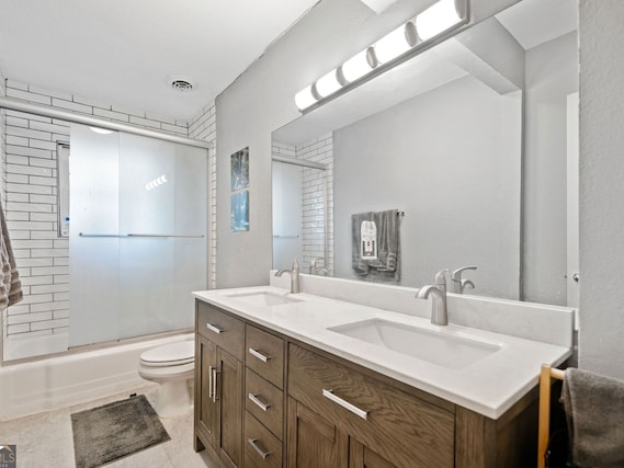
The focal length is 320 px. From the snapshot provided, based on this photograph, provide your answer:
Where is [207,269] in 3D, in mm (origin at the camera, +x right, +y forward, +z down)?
(-1014, 3104, 341)

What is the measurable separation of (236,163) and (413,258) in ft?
5.66

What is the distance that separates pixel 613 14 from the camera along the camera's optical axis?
2.80 ft

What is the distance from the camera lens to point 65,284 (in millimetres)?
2895

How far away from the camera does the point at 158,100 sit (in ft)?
9.70

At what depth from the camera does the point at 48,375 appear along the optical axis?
2.19 m

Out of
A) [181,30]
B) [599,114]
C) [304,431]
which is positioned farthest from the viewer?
[181,30]

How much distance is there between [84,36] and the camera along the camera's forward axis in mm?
2021

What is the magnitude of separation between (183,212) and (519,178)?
2.67 meters

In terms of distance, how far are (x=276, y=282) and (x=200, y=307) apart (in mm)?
554

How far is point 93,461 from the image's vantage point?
1.65 m

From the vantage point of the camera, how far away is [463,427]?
0.66 metres

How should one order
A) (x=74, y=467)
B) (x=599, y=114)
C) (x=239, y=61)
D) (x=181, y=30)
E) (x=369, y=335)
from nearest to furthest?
(x=599, y=114) < (x=369, y=335) < (x=74, y=467) < (x=181, y=30) < (x=239, y=61)

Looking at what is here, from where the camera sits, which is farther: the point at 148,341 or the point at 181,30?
the point at 148,341

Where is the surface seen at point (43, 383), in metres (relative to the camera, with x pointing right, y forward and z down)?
(-1.86, 2.16, 1.03)

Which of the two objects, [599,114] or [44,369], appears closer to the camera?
[599,114]

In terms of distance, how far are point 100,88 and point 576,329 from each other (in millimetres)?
3446

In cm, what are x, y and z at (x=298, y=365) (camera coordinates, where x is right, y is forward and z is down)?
(-5, 107, 43)

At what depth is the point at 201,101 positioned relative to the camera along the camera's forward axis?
3005mm

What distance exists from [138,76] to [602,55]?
2.80 m

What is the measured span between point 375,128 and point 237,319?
3.63 ft

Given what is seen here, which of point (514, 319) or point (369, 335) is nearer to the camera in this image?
point (514, 319)

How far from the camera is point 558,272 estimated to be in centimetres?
102
